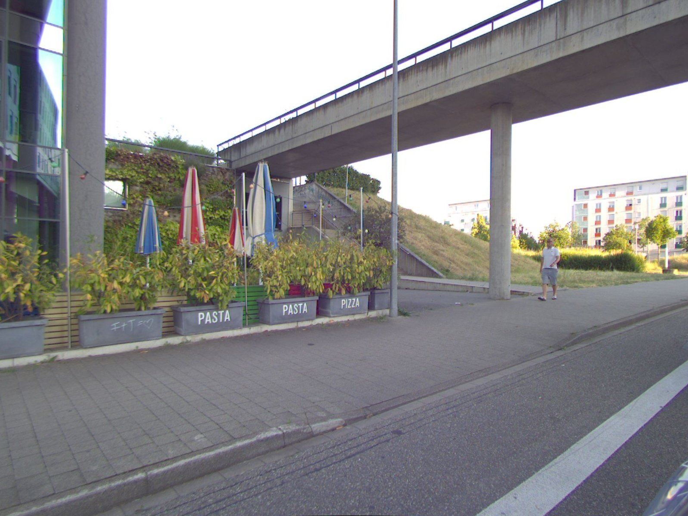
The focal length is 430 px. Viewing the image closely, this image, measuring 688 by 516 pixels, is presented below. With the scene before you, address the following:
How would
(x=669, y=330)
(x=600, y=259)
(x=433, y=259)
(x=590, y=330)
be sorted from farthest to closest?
1. (x=600, y=259)
2. (x=433, y=259)
3. (x=669, y=330)
4. (x=590, y=330)

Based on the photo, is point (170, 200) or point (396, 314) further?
point (170, 200)

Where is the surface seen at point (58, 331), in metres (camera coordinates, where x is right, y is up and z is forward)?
(-3.81, -0.94, 5.80)

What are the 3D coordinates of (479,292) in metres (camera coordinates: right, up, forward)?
(4.51, -1.09, 14.07)

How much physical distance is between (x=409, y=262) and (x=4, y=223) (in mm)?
15810

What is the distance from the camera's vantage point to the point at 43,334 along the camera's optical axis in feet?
18.6

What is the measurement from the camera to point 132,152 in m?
18.6

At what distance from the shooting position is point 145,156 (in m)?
18.9

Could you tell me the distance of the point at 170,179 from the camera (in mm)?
19666

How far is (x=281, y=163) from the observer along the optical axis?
68.1ft

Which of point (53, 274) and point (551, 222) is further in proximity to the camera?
point (551, 222)

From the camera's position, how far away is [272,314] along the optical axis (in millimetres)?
7332

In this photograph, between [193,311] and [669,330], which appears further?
[669,330]

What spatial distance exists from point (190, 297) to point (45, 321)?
186 centimetres

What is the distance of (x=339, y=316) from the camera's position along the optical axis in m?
8.33

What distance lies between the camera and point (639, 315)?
9.16 m

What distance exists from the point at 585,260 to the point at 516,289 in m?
24.4

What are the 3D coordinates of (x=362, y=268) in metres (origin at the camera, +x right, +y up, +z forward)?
(0.36, -0.19, 8.25)

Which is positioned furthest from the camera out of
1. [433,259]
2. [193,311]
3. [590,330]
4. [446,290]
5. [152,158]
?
[433,259]

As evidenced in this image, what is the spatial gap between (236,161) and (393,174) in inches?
580

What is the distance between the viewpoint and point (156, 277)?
19.6ft

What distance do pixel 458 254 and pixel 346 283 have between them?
16.8 meters

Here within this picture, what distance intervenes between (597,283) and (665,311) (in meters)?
6.84
